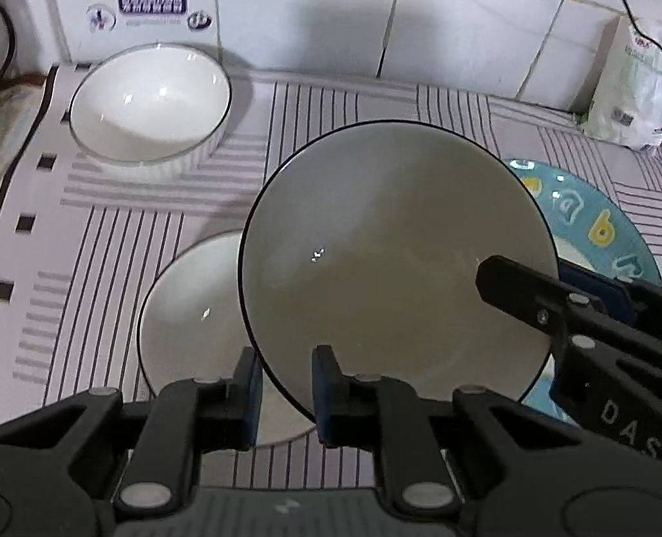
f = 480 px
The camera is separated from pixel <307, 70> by 0.425 m.
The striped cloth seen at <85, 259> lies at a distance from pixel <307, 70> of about 0.258 m.
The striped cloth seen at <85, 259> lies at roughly 0.311 m from the camera.
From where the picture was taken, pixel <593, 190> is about 0.339 m away.
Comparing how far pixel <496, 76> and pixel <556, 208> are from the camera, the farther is pixel <496, 76>.
